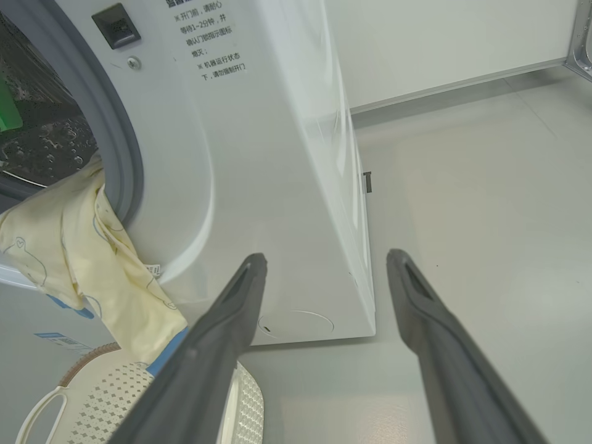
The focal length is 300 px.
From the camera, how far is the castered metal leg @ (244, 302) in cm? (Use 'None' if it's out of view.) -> None
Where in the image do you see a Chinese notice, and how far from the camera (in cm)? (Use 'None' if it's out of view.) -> (205, 43), 17.9 centimeters
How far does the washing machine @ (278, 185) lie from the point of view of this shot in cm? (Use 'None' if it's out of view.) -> 25.0 centimeters
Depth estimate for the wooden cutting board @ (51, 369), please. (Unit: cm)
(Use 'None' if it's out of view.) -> None
